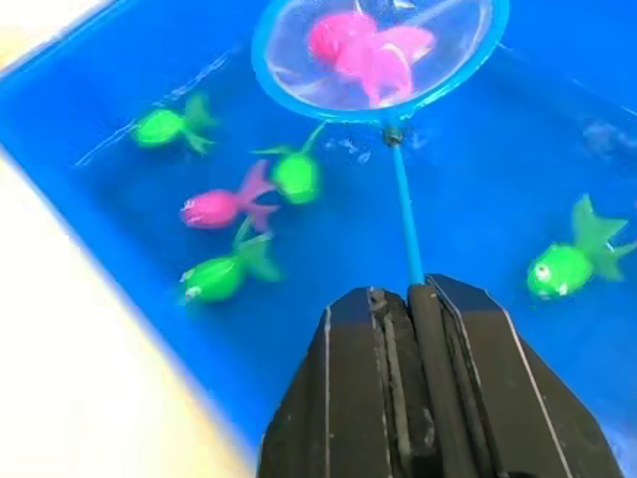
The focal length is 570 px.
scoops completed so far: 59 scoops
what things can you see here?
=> there are green and pink toy fish, a small blue-rimmed net, a blue tub and a black gripper.
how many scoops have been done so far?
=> 59 scoops have been done so far.
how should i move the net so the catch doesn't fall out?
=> keep the net level and move it slowly and smoothly so nothing slides off.
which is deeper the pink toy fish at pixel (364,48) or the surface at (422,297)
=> The pink toy fish at pixel (364,48) is further away.
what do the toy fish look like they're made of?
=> they seem to be made of soft, shiny plastic or rubber.
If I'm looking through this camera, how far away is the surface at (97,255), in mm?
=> Close to 189 millimeters.
